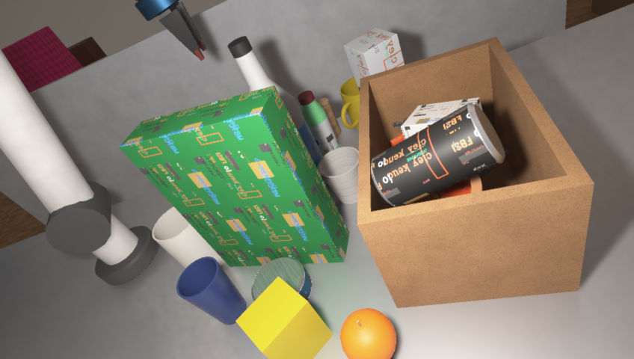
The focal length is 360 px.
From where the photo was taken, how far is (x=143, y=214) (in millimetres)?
863

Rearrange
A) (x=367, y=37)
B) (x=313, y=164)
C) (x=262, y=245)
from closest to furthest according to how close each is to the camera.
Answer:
(x=313, y=164) < (x=262, y=245) < (x=367, y=37)

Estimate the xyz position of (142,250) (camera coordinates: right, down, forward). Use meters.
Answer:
(-0.338, 0.137, 0.701)

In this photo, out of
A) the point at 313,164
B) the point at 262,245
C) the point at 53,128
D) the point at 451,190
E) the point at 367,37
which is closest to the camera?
the point at 451,190

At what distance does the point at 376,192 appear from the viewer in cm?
41.6

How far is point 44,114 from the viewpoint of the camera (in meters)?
1.047

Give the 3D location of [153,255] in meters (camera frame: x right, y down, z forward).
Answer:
(-0.325, 0.151, 0.720)

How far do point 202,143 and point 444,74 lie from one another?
1.194 ft

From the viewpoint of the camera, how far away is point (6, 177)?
117.4 centimetres

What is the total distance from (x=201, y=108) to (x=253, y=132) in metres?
0.097

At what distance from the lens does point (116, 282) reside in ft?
2.275

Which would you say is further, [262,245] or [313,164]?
[262,245]

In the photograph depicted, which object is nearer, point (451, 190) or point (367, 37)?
point (451, 190)

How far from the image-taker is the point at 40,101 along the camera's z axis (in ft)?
3.355

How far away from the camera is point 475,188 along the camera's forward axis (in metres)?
0.394

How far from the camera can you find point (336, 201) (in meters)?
0.644

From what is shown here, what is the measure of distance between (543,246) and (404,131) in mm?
207

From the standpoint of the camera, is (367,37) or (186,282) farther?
(367,37)

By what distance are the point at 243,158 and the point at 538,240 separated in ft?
1.052

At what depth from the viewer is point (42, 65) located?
1973 mm

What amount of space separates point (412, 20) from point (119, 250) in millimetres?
887

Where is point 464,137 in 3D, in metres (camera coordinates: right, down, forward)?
(0.136, -0.038, 0.333)

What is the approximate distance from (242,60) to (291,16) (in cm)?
49.9
